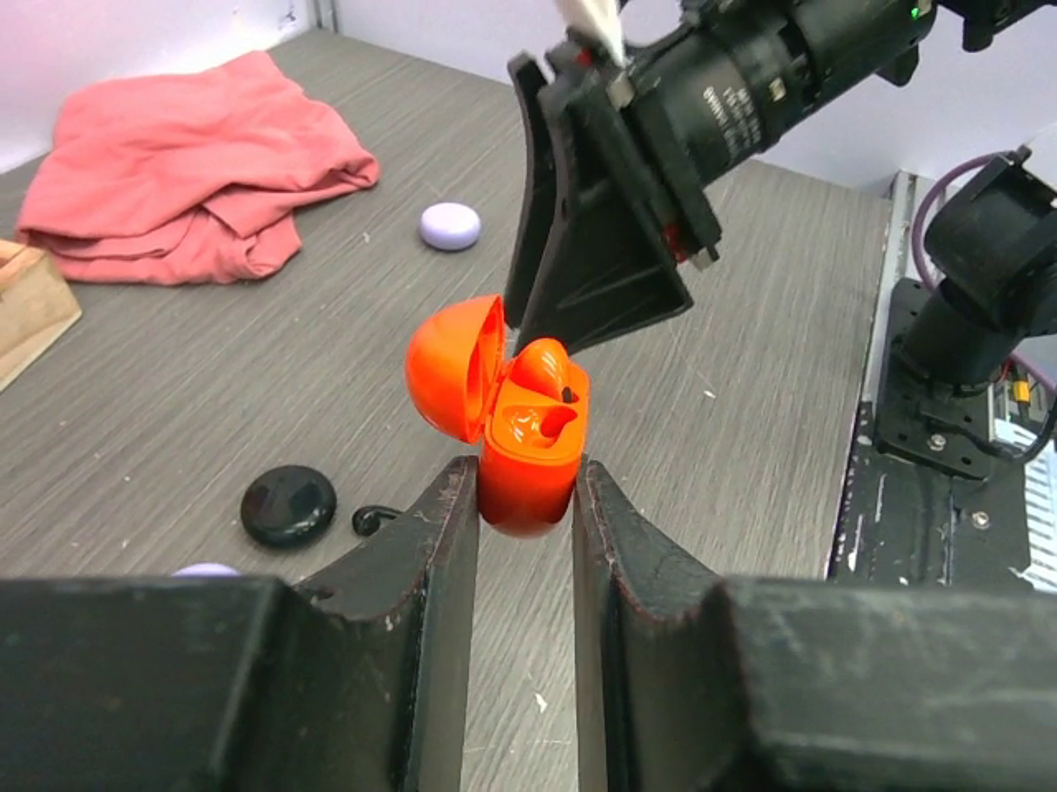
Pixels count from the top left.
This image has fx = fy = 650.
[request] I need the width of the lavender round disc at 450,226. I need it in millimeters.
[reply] 49 mm
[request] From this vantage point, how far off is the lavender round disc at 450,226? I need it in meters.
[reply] 0.512 m
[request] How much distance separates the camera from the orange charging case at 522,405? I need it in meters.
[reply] 0.135 m
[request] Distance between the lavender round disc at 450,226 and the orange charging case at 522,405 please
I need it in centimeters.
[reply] 40.6 cm
